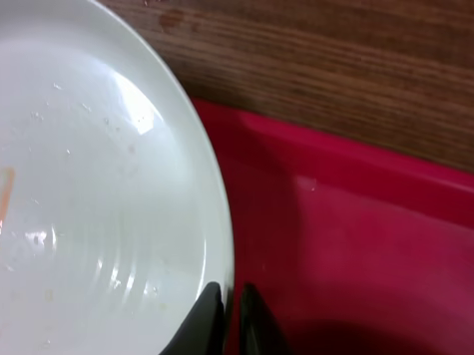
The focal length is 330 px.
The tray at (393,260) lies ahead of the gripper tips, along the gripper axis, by 1.9 cm.
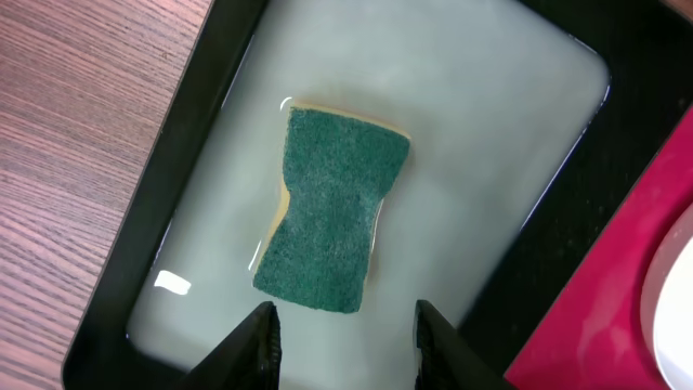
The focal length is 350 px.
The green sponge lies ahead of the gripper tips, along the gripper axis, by 6.9 cm.
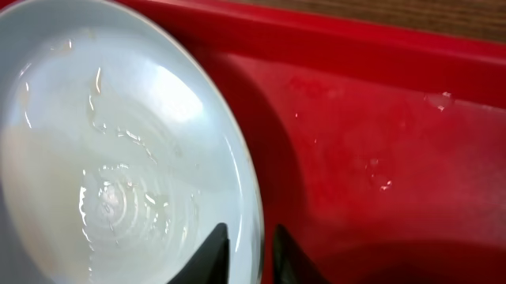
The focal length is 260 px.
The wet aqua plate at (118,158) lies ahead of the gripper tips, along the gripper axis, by 4.1 cm.
